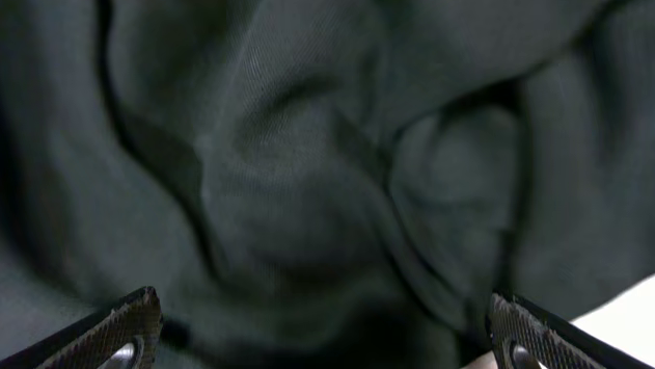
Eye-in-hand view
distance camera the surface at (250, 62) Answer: Roughly 0.099 m from the viewpoint.
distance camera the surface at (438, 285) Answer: Roughly 0.114 m from the viewpoint.
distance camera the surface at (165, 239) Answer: Roughly 0.106 m from the viewpoint.
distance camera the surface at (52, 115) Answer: Roughly 0.104 m from the viewpoint.
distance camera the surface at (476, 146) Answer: Roughly 0.109 m from the viewpoint.
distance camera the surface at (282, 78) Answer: Roughly 0.098 m from the viewpoint.
